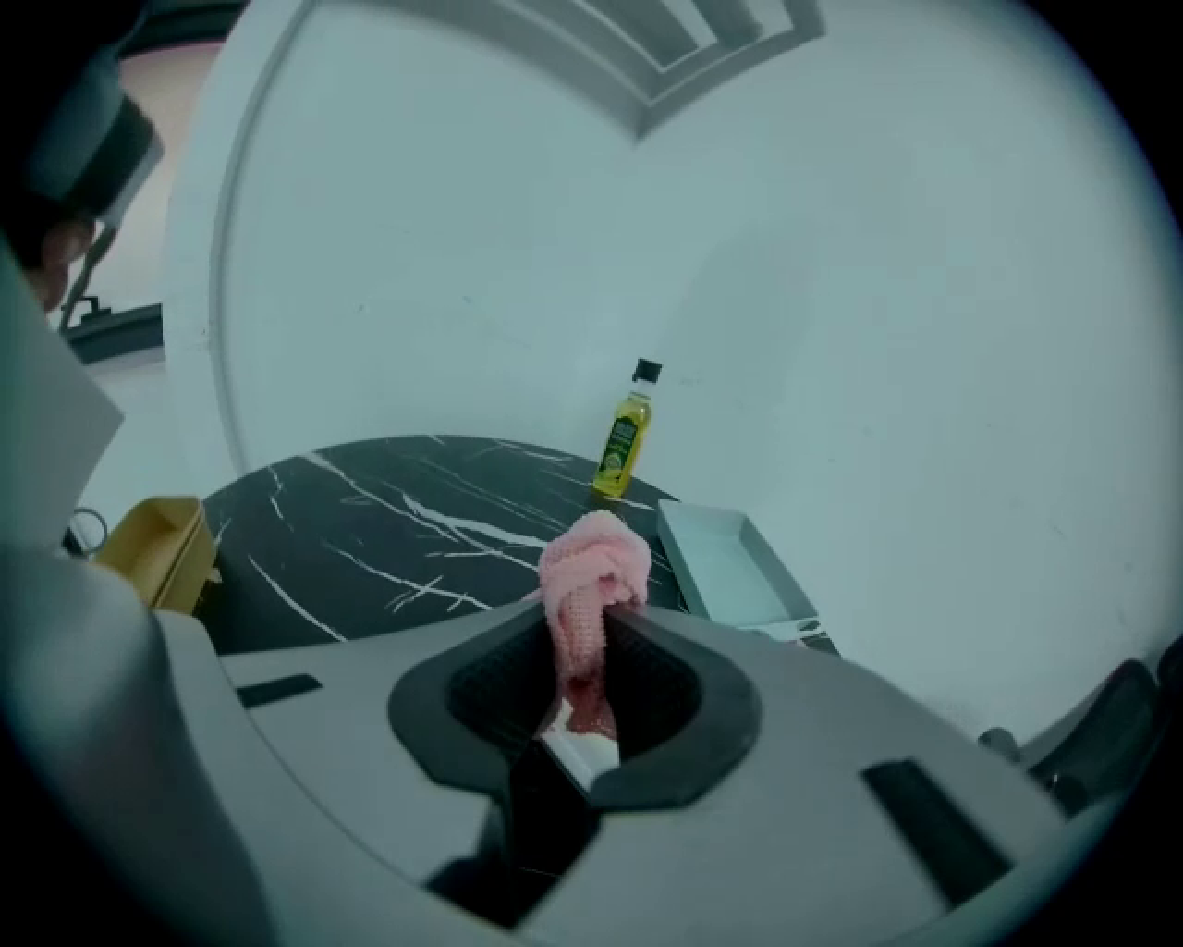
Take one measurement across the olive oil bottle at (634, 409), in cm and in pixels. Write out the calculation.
Real size ~ 20.7 cm
Edge pixels: (606, 495), (651, 361)
Apparent size = sqrt((651 - 606)**2 + (495 - 361)**2) = 141 px
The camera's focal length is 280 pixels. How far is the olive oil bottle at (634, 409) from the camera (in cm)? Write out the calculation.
Distance from the camera = focal length * real size / apparent size = 280 * 20.7 / 141 = 41.1 cm
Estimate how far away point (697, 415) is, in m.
0.64
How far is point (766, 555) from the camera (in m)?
0.35
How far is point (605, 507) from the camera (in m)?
0.40
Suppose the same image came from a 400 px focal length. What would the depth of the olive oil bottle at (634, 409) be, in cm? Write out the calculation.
Distance from the camera = focal length * real size / apparent size = 400 * 20.7 / 141 = 58.7 cm
